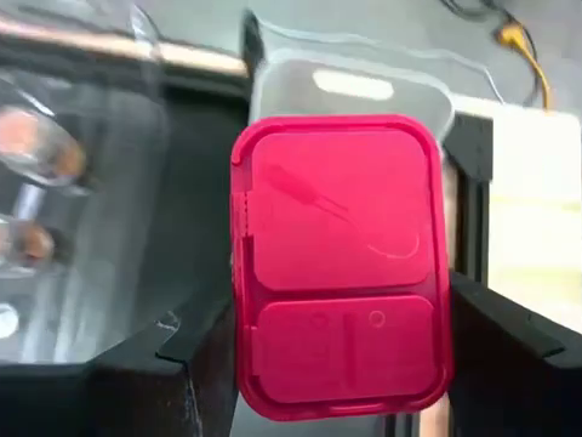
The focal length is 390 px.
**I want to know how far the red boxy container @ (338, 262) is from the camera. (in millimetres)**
86 mm

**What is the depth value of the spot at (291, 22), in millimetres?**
367 mm

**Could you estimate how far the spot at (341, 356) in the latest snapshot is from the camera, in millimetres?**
84 mm

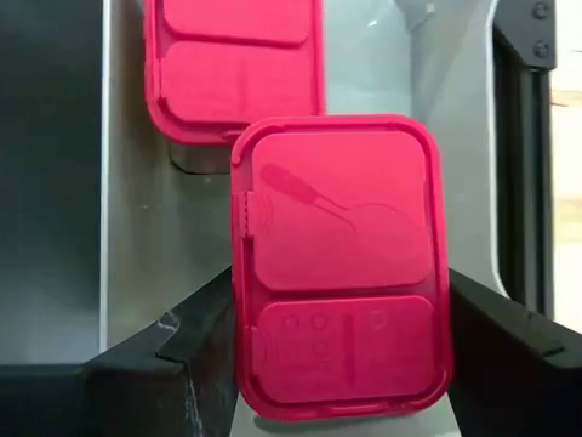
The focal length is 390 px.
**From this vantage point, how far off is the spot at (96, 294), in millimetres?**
178 mm

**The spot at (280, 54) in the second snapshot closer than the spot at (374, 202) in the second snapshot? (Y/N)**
N

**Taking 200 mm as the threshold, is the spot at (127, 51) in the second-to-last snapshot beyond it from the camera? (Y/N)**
Y

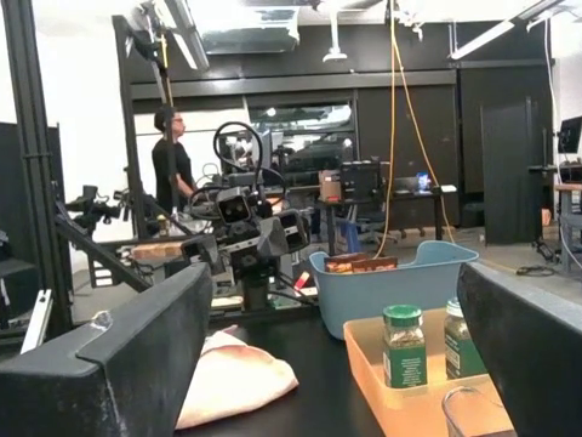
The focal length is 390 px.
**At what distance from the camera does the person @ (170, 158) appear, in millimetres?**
2694 mm

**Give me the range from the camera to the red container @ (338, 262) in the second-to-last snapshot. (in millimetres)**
87 mm

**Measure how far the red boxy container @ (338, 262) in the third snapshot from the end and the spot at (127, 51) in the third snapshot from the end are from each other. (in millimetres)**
310 mm

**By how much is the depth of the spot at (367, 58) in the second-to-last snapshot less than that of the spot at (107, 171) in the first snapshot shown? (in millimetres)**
118 mm

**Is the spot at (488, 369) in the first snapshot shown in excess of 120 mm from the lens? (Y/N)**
N

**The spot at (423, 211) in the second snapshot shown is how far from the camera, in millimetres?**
89 mm

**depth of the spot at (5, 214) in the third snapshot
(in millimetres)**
3097 mm

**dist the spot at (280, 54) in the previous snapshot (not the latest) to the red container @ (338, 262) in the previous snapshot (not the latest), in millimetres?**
63 mm

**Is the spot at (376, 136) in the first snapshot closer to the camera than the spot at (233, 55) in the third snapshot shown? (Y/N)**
Y

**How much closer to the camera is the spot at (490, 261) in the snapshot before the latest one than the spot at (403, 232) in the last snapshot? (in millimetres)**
4699 mm

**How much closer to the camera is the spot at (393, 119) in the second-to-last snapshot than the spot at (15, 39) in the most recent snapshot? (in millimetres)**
575 mm

